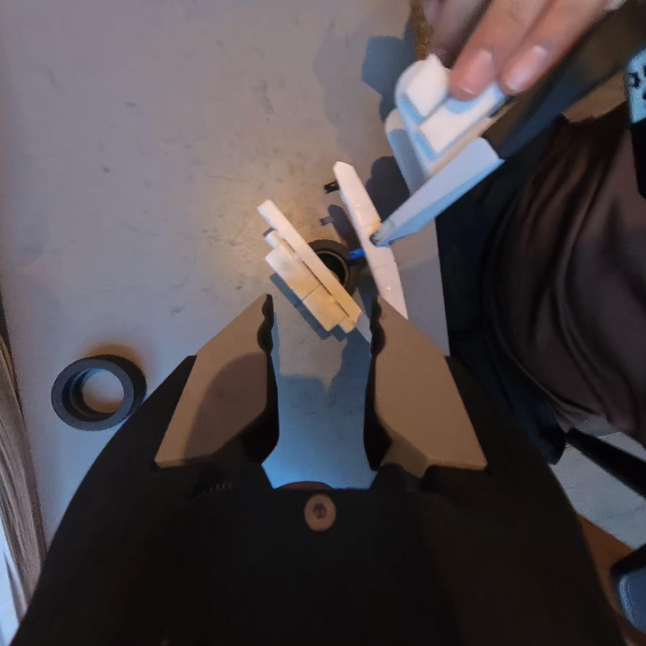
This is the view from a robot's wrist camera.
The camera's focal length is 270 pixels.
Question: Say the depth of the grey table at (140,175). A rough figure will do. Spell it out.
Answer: Seventeen centimetres

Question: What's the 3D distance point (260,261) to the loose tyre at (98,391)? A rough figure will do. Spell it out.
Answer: Thirteen centimetres

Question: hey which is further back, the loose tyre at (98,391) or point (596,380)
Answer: Point (596,380)

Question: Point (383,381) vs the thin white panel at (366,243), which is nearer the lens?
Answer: Point (383,381)

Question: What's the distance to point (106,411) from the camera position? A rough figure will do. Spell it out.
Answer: Seventeen centimetres

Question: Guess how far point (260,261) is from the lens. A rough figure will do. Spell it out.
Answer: Eighteen centimetres

